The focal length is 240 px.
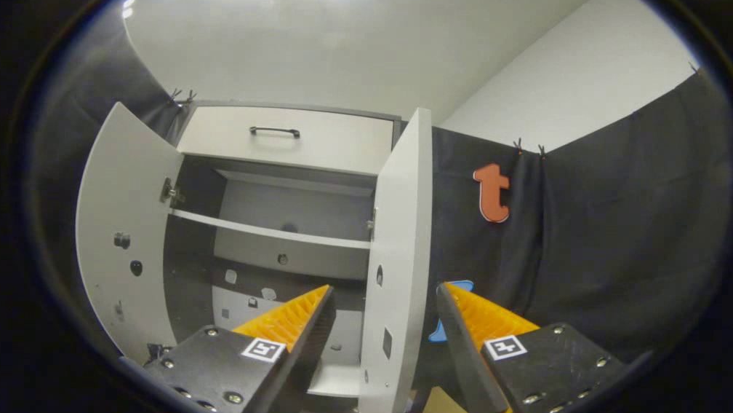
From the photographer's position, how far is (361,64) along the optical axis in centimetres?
192.3

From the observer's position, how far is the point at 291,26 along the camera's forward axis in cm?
133.0

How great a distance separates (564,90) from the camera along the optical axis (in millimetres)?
907

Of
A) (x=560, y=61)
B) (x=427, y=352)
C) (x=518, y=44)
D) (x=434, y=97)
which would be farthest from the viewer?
(x=434, y=97)

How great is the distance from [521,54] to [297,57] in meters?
2.18

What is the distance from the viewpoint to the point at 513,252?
30.03 inches

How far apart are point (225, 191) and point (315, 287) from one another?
1.420 ft

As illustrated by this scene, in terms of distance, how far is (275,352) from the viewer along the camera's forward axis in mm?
69

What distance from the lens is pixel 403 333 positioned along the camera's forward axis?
0.17m

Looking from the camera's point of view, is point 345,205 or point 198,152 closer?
point 198,152

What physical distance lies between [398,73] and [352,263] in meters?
2.23

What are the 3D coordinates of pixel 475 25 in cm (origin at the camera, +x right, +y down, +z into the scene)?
(89.0, -172.3, 123.7)

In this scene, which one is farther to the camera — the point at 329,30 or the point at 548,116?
the point at 329,30

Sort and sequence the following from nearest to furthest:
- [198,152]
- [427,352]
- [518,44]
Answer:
[198,152]
[427,352]
[518,44]

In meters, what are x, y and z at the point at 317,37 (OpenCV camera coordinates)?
(-0.476, -1.641, 1.507)

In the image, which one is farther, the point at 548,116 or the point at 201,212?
the point at 548,116

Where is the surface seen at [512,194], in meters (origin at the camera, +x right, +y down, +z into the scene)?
(0.607, -0.049, 0.842)

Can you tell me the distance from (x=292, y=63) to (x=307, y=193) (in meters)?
1.98

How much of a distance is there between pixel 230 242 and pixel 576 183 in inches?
53.12

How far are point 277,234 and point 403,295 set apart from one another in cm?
28.5

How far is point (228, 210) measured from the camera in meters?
0.64

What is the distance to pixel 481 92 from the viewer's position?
2001 mm

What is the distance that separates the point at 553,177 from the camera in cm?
84.0
